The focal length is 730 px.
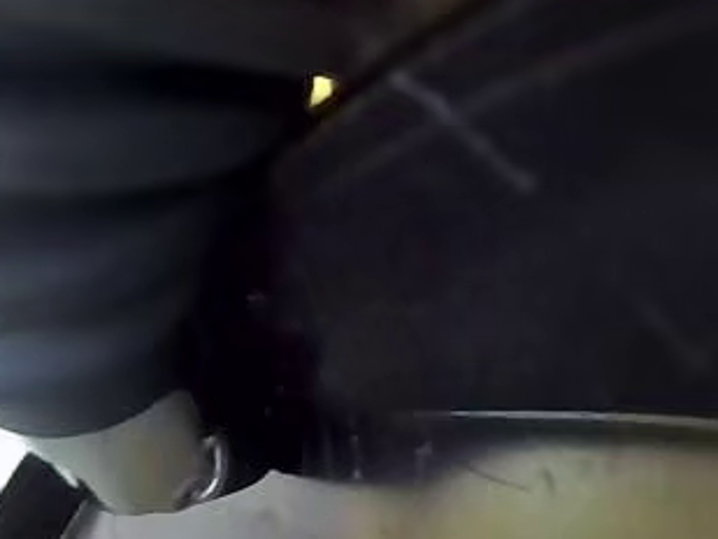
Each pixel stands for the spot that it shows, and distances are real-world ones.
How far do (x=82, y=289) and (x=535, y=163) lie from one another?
0.195ft

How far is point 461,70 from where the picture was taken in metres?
0.097

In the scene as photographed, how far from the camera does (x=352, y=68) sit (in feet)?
0.283

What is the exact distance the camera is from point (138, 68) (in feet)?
0.242

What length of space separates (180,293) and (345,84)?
0.103ft

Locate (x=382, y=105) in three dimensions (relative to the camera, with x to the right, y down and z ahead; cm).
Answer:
(0.3, -2.0, 9.7)

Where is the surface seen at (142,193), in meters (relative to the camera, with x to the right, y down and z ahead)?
(-0.022, -0.008, 0.081)

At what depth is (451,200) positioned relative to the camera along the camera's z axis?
102mm

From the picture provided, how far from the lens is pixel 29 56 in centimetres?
6.7

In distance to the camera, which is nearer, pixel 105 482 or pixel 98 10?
pixel 98 10

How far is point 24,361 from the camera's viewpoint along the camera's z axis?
3.36 inches

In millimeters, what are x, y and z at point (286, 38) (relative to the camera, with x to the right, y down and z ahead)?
(-7, -22, 78)

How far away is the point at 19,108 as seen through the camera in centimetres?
6.9

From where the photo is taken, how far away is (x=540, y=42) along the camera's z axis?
96mm

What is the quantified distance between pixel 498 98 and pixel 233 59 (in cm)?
3.6

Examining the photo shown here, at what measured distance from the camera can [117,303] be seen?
0.278 ft

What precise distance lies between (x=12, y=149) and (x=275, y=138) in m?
0.028

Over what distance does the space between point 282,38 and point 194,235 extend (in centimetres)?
2.4
